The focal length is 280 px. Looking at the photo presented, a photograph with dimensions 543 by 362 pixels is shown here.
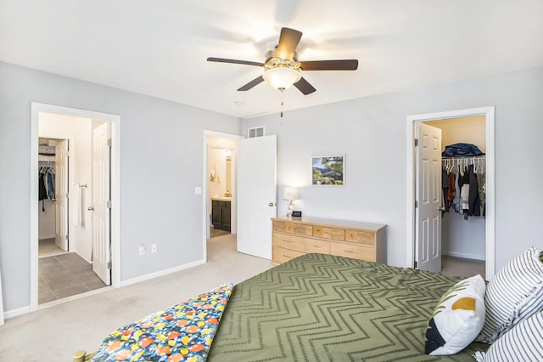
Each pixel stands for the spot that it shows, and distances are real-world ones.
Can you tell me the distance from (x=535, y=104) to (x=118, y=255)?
4955mm

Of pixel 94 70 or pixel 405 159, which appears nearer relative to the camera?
pixel 94 70

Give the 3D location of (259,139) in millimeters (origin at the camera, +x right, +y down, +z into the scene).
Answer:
(-213, -713, 4855)

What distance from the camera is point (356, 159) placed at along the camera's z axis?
3.97 metres

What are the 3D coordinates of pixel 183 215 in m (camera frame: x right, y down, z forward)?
(-1.34, 0.52, 4.27)

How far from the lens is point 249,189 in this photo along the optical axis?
16.5 ft

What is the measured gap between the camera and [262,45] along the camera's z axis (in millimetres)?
2402

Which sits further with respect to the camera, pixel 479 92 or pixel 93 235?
pixel 93 235

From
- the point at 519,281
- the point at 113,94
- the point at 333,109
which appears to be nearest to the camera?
the point at 519,281

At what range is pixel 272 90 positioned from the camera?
3.60 meters

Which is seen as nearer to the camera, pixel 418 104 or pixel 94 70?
pixel 94 70

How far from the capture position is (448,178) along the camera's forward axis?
4578mm

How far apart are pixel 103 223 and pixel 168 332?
309 centimetres

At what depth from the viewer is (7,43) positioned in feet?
7.74

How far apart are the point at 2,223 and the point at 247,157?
327cm

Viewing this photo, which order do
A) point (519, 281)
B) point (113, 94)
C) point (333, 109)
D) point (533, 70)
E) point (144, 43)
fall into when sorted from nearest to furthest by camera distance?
point (519, 281) < point (144, 43) < point (533, 70) < point (113, 94) < point (333, 109)

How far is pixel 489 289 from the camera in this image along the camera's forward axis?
134cm

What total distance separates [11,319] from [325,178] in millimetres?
3921

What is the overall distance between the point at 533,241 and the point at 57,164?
24.7ft

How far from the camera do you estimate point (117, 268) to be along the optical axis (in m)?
3.51

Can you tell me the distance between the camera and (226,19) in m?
2.01

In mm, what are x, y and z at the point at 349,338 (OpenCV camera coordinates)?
(343, 695, 1237)

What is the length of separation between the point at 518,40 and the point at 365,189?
7.12 ft
